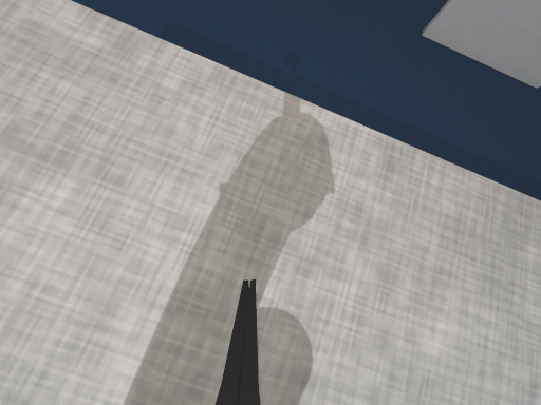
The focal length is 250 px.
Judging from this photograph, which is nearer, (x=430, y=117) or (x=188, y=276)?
(x=188, y=276)

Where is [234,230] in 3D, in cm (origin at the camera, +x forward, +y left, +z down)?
(22.0, 3.2, 2.5)

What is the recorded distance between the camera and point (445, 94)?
1.45m

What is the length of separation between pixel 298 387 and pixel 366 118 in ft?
4.45

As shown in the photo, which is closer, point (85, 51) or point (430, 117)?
point (85, 51)

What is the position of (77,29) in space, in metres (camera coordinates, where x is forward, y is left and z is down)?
(0.239, 0.185, -0.167)

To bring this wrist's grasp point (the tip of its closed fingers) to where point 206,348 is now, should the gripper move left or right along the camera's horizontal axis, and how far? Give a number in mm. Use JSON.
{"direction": "left", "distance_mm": 38}

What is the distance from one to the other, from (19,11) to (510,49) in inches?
83.41

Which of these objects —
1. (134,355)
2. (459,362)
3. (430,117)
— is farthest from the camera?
(430,117)

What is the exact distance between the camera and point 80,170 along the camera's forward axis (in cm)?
21.1

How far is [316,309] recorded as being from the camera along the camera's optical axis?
0.707 ft

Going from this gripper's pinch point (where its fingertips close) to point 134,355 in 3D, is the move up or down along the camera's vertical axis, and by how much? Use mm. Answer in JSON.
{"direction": "down", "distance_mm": 66}

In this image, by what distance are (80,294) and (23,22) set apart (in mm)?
256

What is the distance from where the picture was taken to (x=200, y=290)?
20.4 centimetres

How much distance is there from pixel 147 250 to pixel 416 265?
245 mm

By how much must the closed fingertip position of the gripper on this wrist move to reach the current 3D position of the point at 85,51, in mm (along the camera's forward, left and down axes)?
(91, 163, -193)

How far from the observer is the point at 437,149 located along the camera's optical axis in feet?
4.43

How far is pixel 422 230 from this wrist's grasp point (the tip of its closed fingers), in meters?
0.20

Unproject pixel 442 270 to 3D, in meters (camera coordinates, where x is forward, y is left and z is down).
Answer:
(0.242, -0.167, 0.066)

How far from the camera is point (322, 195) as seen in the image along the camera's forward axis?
0.789 ft

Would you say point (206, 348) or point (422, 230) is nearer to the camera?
point (206, 348)

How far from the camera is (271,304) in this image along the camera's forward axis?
211mm

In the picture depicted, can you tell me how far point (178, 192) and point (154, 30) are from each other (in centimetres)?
141.8

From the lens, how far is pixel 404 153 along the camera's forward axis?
0.27m

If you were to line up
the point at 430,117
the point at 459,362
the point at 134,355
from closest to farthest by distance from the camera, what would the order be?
the point at 134,355 < the point at 459,362 < the point at 430,117

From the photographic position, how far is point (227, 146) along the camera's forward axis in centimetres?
23.6

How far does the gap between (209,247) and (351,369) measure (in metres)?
0.16
